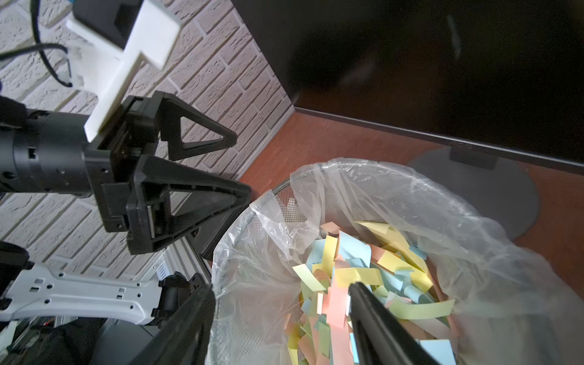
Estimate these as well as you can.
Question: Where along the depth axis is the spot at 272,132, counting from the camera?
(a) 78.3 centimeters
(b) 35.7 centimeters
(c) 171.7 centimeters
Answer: a

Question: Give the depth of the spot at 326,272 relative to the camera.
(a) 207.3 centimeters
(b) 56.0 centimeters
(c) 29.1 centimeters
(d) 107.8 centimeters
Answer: c

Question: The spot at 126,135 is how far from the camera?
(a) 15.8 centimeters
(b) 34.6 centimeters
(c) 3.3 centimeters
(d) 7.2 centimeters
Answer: a

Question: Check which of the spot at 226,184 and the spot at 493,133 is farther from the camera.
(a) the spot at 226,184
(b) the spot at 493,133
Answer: b

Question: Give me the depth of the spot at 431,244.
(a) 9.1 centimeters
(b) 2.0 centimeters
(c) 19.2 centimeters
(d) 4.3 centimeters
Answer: c

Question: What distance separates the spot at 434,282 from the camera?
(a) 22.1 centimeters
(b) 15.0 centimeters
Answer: a

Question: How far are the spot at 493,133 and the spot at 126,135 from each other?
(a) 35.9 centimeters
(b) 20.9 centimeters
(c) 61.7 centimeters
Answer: a

